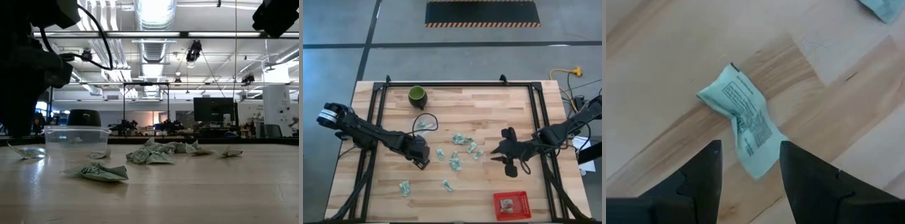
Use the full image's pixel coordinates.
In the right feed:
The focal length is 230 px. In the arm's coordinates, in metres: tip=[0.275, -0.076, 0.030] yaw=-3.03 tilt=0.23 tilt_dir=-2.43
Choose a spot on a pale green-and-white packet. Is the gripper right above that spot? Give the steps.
Pale green-and-white packet: at (745, 120)
Where the gripper would land: (743, 138)
Gap right in the image ≈ 0.001 m
Gap up in the image ≈ 0.010 m
Image right, in the arm's axes = (cos(yaw), sin(yaw)) = (cos(-3.03), sin(-3.03)) = (-0.994, -0.111)
Image up, in the arm's axes = (-sin(yaw), cos(yaw)) = (0.111, -0.994)
Move = gap right × image right + gap up × image up = 0.001 × (-0.994, -0.111) + 0.010 × (0.111, -0.994) = (0.000, -0.010) m
New position = tip + move = (0.275, -0.076) + (0.000, -0.010) = (0.275, -0.086) m
Distance to move = √(0.000² + (-0.010)²) = 0.010 m
Lined up (within 0.02 m)? 0.010 < 0.02, so yes
